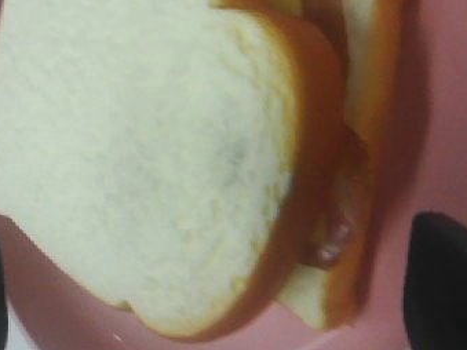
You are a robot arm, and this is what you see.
| forward distance from fingertips along the gripper's axis to the sandwich near 150,160 (centimeters) | 7 |
| sideways offset of the sandwich near 150,160 from fingertips (centimeters; count right as positive) | -1 |
